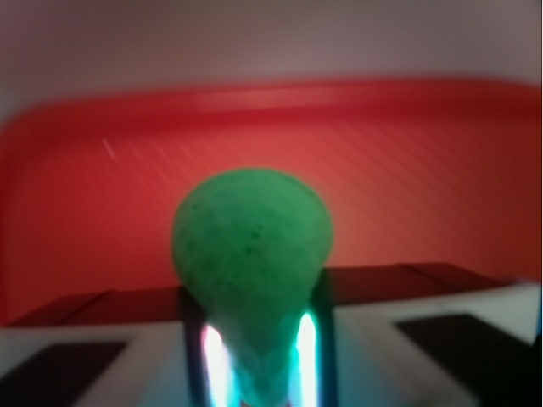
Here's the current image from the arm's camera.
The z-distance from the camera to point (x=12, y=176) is 129 millimetres.
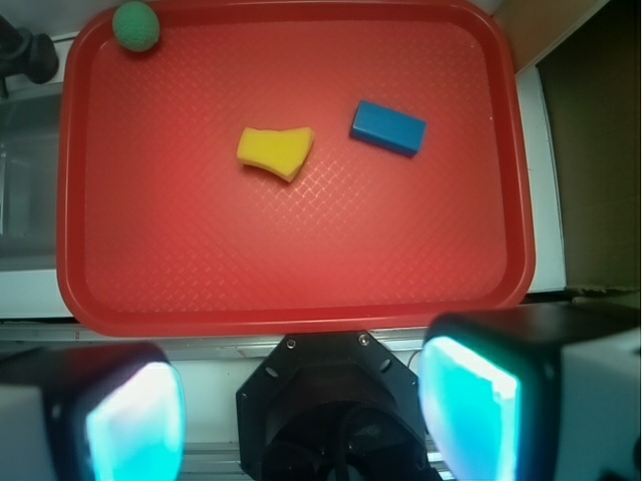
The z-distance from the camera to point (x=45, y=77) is 310 millimetres.
